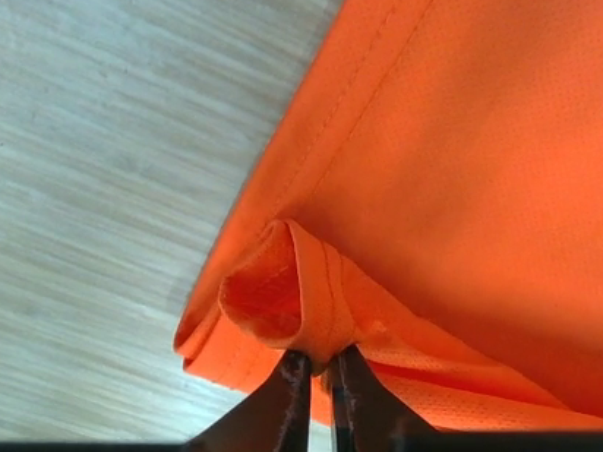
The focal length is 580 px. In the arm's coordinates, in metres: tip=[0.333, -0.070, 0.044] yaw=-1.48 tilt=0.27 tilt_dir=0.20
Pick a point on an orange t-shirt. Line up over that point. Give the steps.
Orange t-shirt: pixel (568, 141)
Going straight down, the gripper lands at: (327, 274)
Offset right in the picture: about 0.062 m
Offset up in the picture: about 0.045 m
Picture right, in the arm's axes = (cos(yaw), sin(yaw)) = (cos(-1.48), sin(-1.48)) = (0.091, -0.996)
Picture up, in the arm's axes = (-sin(yaw), cos(yaw)) = (0.996, 0.091)
Move = offset right * picture right + offset up * picture up = 0.062 * (0.091, -0.996) + 0.045 * (0.996, 0.091) = (0.050, -0.058) m
New position = tip + move = (0.333, -0.070) + (0.050, -0.058) = (0.383, -0.128) m
Distance to move = sqrt(0.050^2 + (-0.058)^2) = 0.077 m
Already lined up (within 0.02 m)? 0.077 >= 0.02, so no
